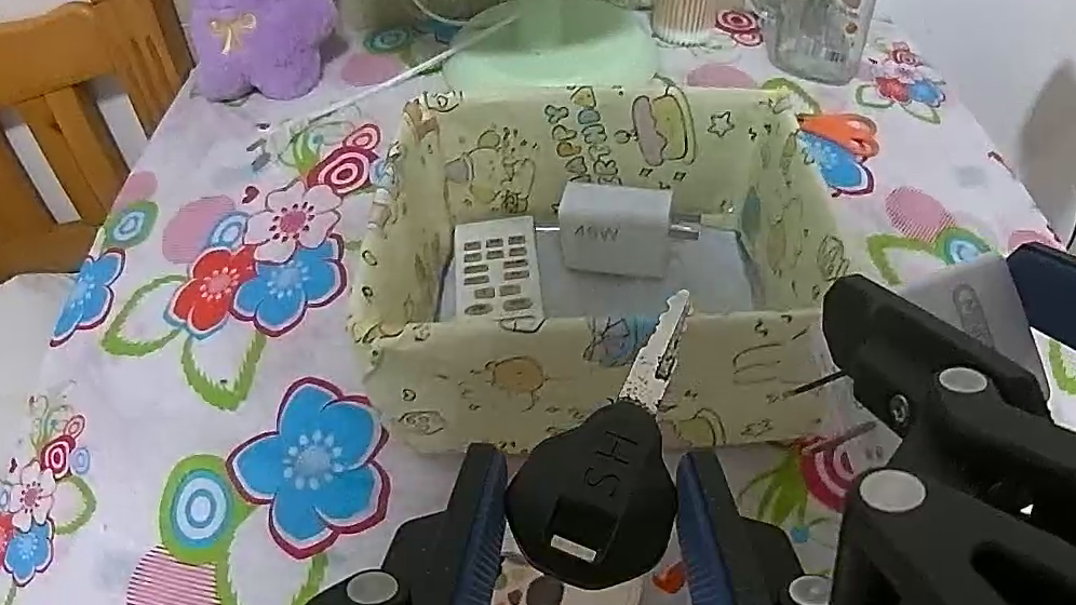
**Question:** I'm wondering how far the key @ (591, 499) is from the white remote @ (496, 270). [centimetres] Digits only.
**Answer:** 23.3

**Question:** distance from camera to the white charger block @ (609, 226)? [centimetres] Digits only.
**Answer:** 33.2

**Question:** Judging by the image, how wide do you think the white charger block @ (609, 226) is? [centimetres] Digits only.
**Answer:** 5.7

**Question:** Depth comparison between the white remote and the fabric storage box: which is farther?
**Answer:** white remote

